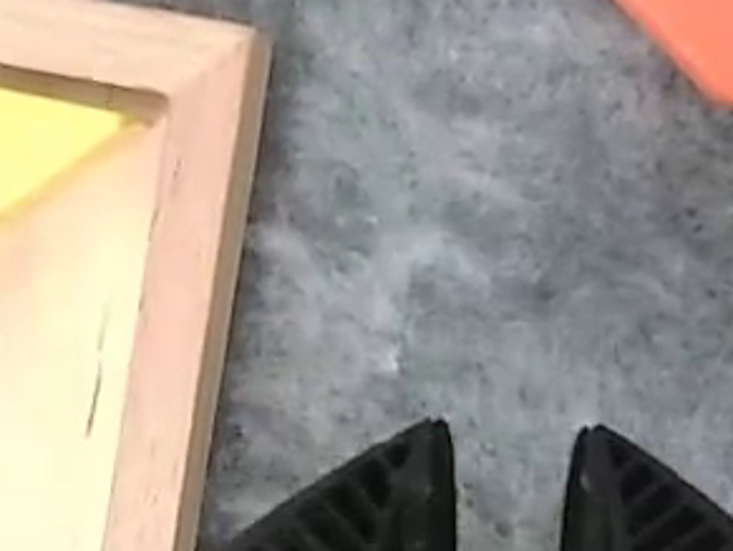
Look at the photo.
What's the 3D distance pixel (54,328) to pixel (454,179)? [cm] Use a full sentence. The distance of pixel (54,328) from pixel (454,179) is about 5.9 centimeters.
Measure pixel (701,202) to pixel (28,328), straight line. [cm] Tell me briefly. Straight-line distance, pixel (701,202) to pixel (28,328): 9.4 centimeters.
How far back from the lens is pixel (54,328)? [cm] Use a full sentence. In camera coordinates, pixel (54,328) has a depth of 16.5 centimeters.
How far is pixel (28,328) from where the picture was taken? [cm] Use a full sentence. The camera sees pixel (28,328) at a depth of 16.6 centimeters.
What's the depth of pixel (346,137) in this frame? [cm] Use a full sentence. The depth of pixel (346,137) is 15.7 centimeters.
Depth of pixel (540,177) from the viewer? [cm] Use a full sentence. From the lens, pixel (540,177) is about 15.2 centimeters away.
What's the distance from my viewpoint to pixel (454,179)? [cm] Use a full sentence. As far as I can tell, pixel (454,179) is 15.5 centimeters from the camera.
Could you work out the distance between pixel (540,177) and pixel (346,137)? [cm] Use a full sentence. The distance of pixel (540,177) from pixel (346,137) is about 2.7 centimeters.
